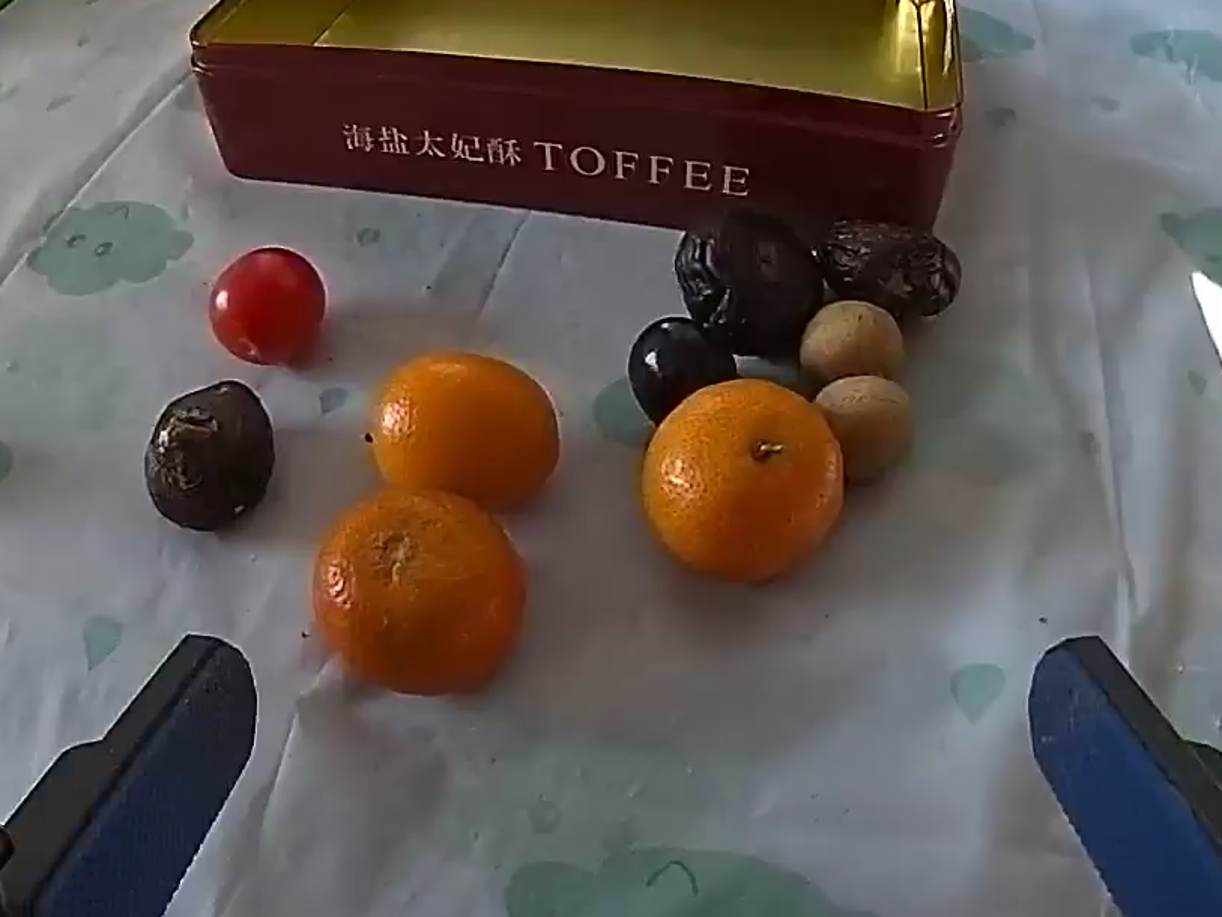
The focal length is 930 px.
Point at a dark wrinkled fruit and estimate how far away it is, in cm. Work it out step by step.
Pixel: (752, 283)
Opposite edges: (680, 246), (812, 315)
Size in pixels = sqrt((812 - 680)^2 + (315 - 246)^2) = 149 px
Actual size: about 3.7 cm
Depth = focal length * actual size / size in pixels = 930 * 3.7 / 149 = 23.1 cm
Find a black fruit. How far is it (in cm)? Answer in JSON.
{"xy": [209, 451], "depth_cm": 19.3}
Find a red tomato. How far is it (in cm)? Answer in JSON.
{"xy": [268, 296], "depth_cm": 21.9}
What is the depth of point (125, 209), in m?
0.278
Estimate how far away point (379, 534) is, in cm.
16.9
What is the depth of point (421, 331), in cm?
24.1
